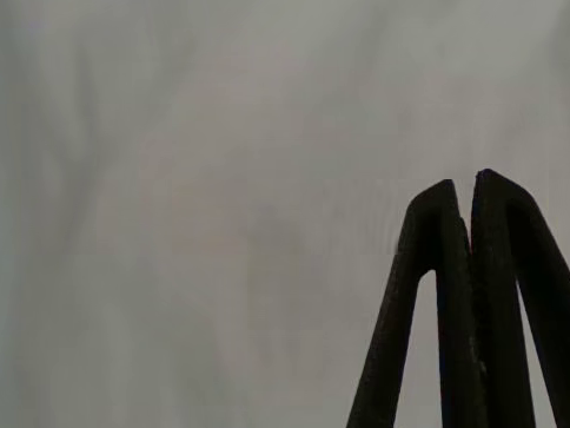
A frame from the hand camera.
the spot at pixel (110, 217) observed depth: 232 millimeters
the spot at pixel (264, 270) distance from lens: 249 millimeters
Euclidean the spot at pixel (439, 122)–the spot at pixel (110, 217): 125 millimeters
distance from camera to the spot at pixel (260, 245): 251 millimeters
